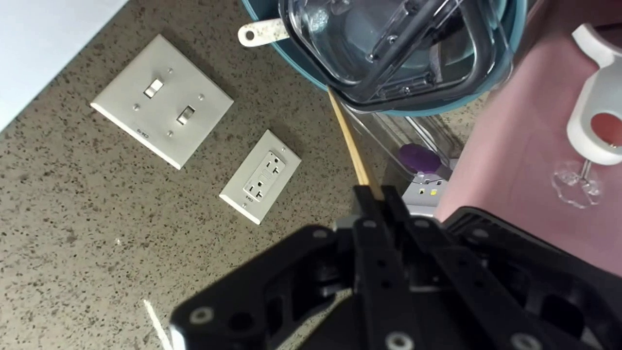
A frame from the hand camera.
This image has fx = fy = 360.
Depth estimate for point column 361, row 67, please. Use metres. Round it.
0.34 m
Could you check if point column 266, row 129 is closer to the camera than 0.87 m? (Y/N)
Y
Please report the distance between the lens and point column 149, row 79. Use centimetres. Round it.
42 cm
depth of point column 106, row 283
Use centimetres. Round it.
40 cm
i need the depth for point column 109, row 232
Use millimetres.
398 mm
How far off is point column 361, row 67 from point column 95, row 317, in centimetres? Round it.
39 cm
